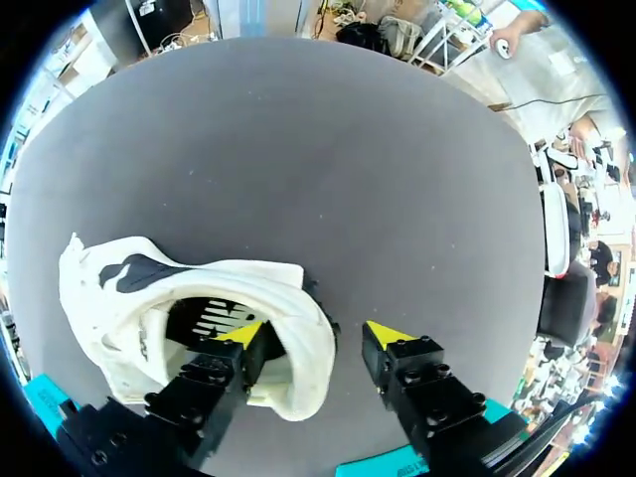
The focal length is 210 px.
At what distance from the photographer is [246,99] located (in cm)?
18.1

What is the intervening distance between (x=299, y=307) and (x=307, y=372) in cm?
3.3

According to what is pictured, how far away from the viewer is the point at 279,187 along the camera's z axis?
0.608 ft

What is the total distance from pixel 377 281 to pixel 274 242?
0.105m

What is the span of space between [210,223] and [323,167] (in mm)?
118

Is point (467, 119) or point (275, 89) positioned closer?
point (275, 89)

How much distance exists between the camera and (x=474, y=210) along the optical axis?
0.232 metres

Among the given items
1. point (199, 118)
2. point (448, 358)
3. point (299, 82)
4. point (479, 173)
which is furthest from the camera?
point (479, 173)

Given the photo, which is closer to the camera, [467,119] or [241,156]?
[241,156]

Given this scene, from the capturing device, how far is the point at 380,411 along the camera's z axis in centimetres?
19.7

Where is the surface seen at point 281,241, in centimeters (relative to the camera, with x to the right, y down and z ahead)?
(-3.0, -0.2, 18.4)

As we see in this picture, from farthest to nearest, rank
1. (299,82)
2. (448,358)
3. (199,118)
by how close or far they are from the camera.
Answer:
(448,358)
(299,82)
(199,118)

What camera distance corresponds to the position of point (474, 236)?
23.0 centimetres

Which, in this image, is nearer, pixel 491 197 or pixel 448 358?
pixel 448 358

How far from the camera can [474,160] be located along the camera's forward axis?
9.44 inches

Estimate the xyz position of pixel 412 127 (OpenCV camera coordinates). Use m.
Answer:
(0.123, -0.148, 0.217)

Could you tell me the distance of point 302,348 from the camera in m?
0.089

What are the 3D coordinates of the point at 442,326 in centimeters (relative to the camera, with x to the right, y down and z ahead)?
(16.0, 10.4, 21.5)

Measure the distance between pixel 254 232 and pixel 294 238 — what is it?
36mm

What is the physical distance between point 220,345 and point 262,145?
0.577ft

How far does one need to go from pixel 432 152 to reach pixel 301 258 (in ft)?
0.692

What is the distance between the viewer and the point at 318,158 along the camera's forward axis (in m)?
0.193

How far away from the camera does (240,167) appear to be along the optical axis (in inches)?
7.05
